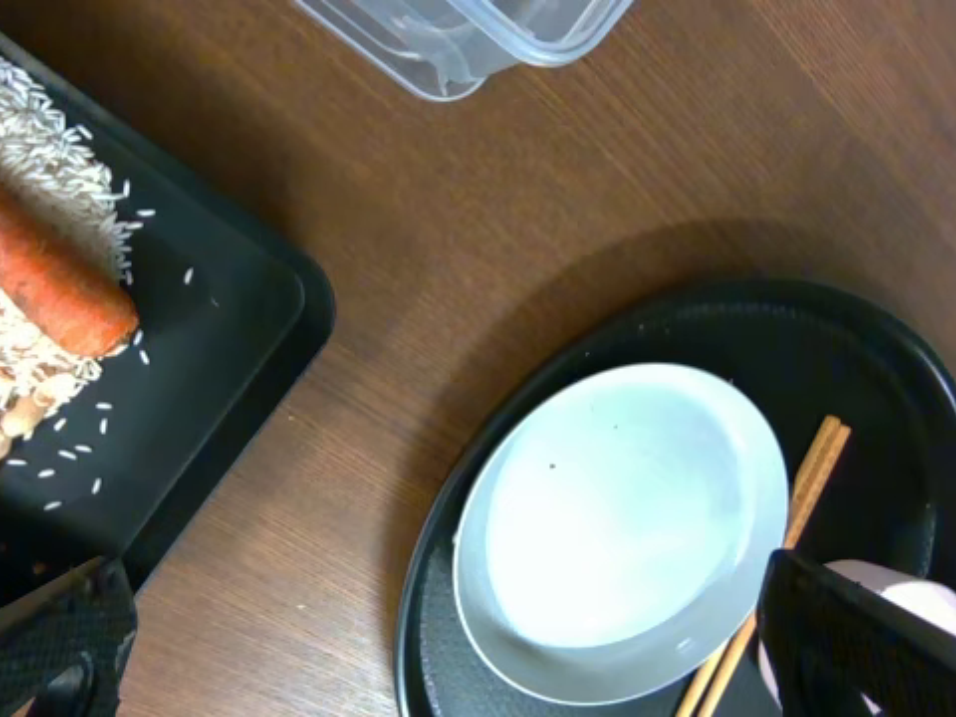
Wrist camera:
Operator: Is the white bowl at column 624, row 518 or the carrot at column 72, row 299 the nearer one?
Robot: the carrot
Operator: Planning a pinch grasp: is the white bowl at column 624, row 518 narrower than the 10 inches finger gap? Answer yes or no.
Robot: yes
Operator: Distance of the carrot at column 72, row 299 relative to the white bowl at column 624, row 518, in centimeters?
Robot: roughly 27.5 centimeters
